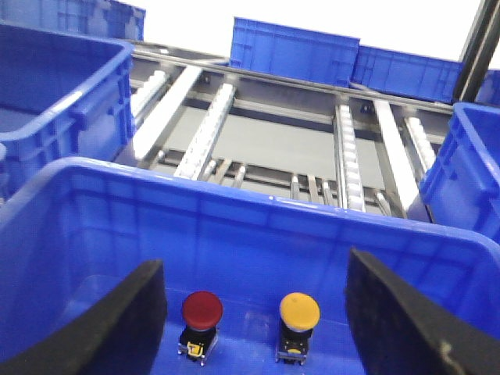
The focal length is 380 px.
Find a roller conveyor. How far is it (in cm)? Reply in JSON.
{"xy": [344, 156], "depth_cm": 79.4}
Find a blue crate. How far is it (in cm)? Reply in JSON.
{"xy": [234, 202], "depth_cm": 36.9}
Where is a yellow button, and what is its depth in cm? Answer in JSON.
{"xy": [299, 311], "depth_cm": 37.3}
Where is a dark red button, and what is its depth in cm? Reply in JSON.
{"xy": [203, 310], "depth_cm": 36.3}
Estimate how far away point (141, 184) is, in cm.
37.2
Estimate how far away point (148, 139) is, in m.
0.696
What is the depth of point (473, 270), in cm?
36.9
